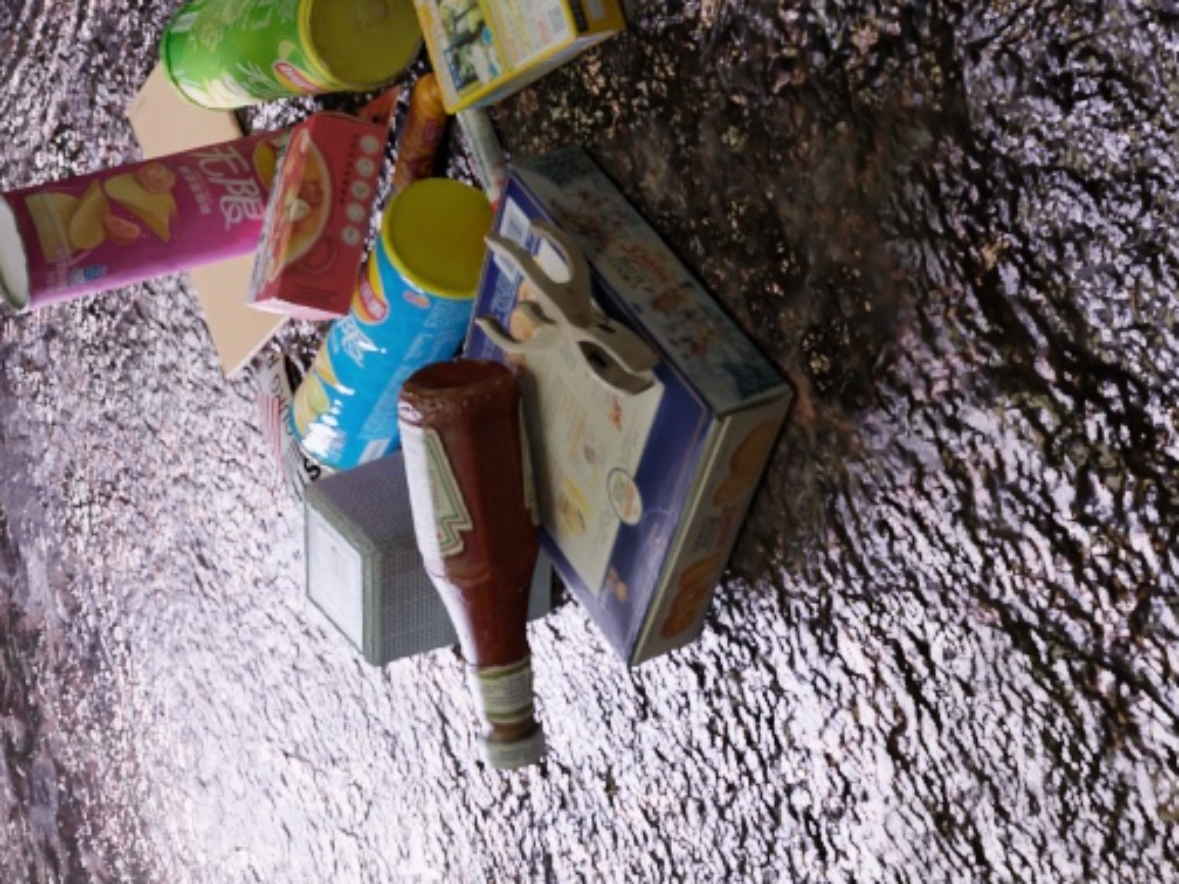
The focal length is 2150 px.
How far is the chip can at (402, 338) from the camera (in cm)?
118.0
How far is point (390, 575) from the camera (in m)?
1.11
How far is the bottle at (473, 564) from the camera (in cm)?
106.0
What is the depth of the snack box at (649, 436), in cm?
102.9
